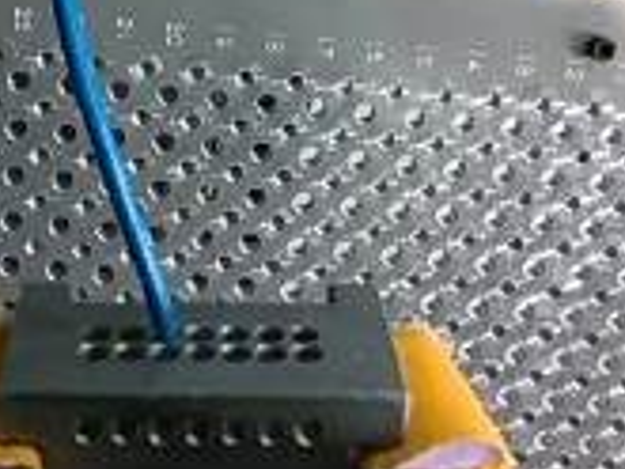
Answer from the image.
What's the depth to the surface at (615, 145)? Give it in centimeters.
47.8 cm
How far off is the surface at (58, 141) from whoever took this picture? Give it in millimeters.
451 mm
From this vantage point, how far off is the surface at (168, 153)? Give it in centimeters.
45.8 cm
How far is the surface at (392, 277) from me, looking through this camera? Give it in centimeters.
48.8 cm
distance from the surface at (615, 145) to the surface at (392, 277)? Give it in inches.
4.1 in
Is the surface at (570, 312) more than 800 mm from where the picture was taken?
Nope
